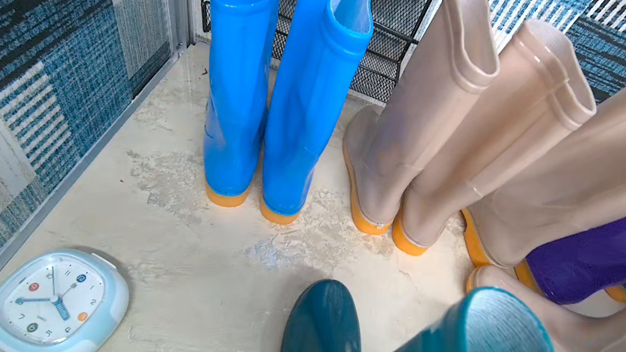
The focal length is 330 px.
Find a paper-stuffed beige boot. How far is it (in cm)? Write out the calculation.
Location: (394, 138)
Edges: (351, 199), (488, 8)
Span in the image = √((488 − 351)² + (199 − 8)²) = 235 px
True span ≈ 26.6 cm
Distance from the camera = focal length × true span / span in the image = 330 × 26.6 / 235 = 37.4 cm
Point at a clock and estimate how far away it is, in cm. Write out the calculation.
Location: (55, 310)
Edges: (14, 272), (101, 344)
Span in the image = √((101 − 14)² + (344 − 272)²) = 113 px
True span ≈ 10.0 cm
Distance from the camera = focal length × true span / span in the image = 330 × 10.0 / 113 = 29.2 cm
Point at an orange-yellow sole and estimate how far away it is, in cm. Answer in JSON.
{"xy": [368, 228], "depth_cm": 46.7}
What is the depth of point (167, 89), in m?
0.525
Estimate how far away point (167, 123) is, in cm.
48.6
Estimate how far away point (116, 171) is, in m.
0.420
